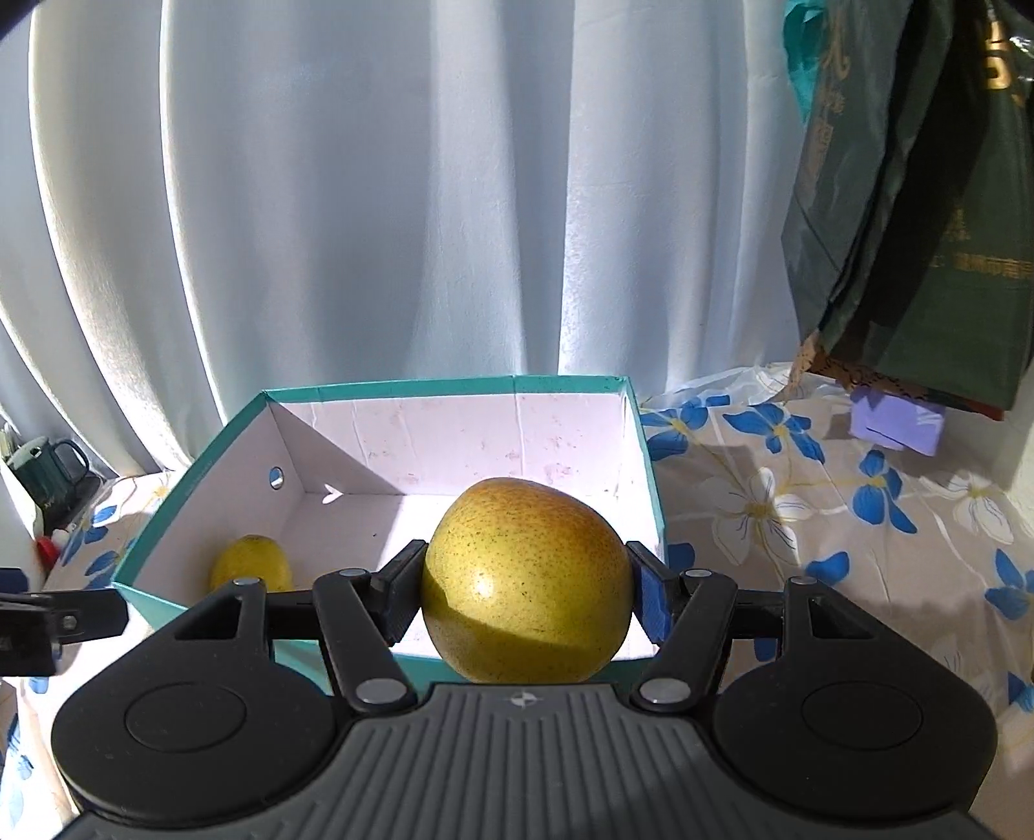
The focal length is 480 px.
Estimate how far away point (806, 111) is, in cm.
30.1
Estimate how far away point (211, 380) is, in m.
0.381
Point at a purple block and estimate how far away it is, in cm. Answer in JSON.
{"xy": [894, 424], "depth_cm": 28.8}
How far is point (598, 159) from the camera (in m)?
0.350
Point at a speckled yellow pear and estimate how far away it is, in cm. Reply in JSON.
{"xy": [523, 581], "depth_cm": 9.9}
